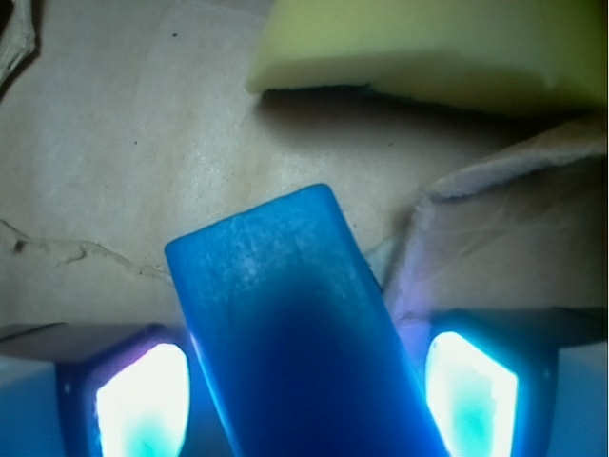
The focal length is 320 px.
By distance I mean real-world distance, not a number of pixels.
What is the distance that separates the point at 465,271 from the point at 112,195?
79 mm

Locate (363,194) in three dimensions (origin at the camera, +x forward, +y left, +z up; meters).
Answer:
(0.069, -0.016, 0.008)

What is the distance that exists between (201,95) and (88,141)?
0.089ft

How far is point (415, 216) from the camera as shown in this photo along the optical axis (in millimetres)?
68

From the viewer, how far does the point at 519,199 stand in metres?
0.068

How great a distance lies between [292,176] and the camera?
0.225 feet

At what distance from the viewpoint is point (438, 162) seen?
0.069 metres

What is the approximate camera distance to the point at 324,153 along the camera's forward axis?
6.9cm

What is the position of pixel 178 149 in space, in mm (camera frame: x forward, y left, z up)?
(68, 24, 18)

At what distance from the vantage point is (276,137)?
0.069m

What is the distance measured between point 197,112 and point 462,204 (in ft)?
0.202

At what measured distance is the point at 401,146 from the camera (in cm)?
6.9

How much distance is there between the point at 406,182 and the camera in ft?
0.227

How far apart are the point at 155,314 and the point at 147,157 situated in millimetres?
34

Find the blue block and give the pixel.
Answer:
(295, 333)

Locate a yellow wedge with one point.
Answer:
(427, 48)
